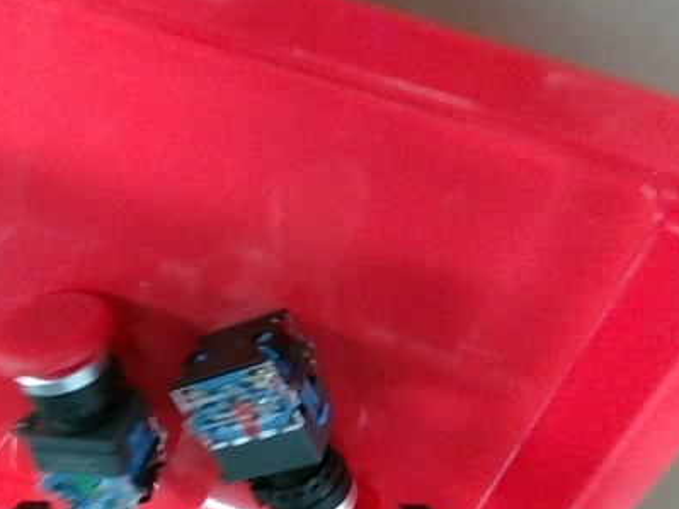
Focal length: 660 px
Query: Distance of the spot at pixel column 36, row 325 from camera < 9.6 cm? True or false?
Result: false
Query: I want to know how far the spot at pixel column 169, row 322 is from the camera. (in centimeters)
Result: 21.6
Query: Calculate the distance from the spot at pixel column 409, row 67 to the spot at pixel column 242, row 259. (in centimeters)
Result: 8.2
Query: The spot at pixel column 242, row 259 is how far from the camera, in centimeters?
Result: 20.1
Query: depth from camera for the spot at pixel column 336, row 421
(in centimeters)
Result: 22.8
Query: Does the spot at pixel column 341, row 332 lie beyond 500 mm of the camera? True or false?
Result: false
